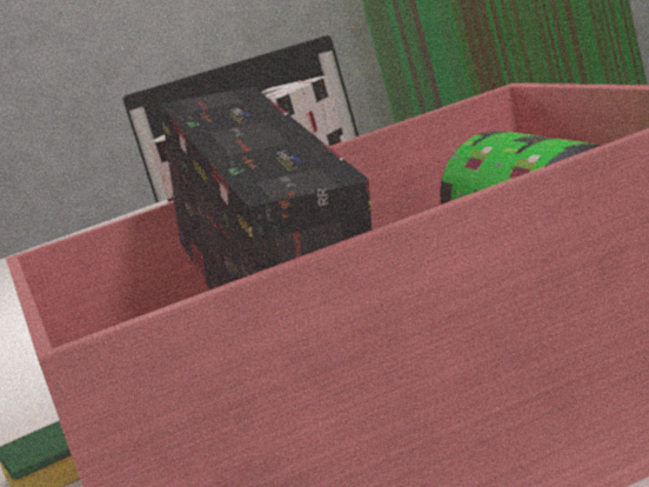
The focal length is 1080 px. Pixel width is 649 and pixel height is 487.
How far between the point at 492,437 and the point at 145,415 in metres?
0.170

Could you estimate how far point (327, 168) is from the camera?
523 millimetres

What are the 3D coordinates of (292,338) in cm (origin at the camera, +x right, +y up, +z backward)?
(-1.4, -4.2, -48.2)

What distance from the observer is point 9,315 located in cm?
128.0

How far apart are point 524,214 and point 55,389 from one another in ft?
0.752

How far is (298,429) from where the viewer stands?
49.0cm

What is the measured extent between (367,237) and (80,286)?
0.280 metres

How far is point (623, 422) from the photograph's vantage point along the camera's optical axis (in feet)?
1.799

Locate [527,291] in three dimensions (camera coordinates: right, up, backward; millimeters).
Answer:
(97, -23, -519)

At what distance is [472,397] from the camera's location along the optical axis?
517 mm

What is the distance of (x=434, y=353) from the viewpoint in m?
0.507

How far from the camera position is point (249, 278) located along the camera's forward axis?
475 millimetres

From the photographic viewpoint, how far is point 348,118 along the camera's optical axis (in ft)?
6.870

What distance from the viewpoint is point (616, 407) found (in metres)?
0.546

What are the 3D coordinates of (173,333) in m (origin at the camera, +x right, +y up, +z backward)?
(-0.065, -0.039, -0.464)
